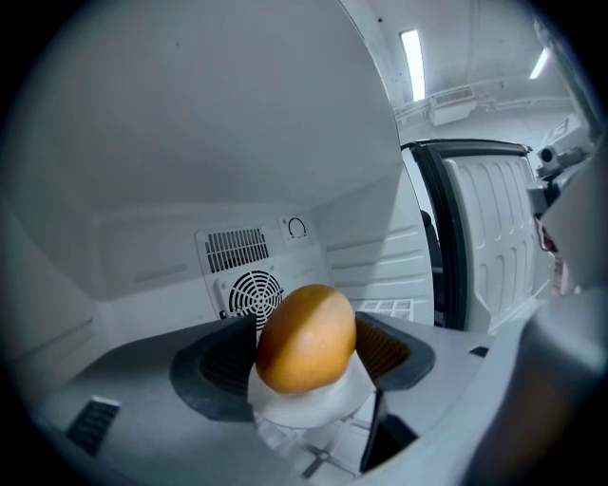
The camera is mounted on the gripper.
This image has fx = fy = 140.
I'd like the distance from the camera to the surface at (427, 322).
19.3 centimetres
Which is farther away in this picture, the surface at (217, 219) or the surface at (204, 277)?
The surface at (217, 219)
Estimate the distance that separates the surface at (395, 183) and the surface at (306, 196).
15.1 centimetres
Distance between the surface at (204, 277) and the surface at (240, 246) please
6.2 centimetres
